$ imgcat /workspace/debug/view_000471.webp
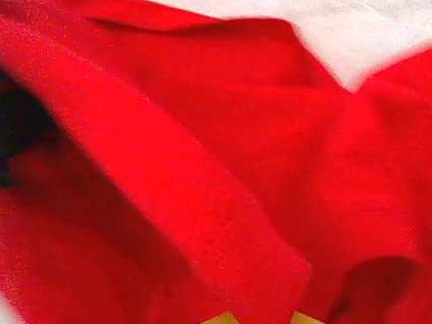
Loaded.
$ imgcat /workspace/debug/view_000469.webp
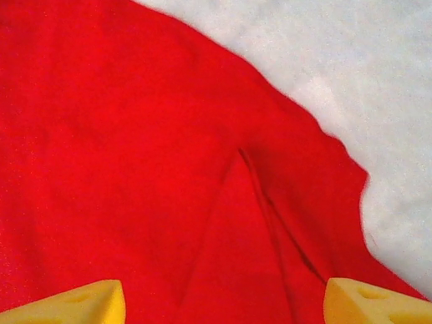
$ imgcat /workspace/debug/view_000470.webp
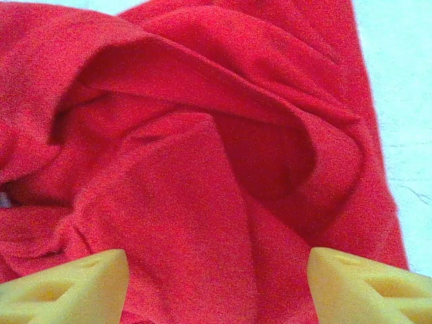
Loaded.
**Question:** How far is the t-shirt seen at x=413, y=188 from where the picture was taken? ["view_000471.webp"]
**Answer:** 221 mm.

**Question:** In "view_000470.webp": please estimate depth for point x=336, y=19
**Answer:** 142 mm.

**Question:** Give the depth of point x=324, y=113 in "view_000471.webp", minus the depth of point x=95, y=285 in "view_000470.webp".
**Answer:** 183 mm.

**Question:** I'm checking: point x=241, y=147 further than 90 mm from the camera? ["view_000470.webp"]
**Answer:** Yes.

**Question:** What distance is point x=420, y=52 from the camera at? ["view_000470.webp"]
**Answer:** 150 mm.

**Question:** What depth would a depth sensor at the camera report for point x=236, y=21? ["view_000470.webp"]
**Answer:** 128 mm.

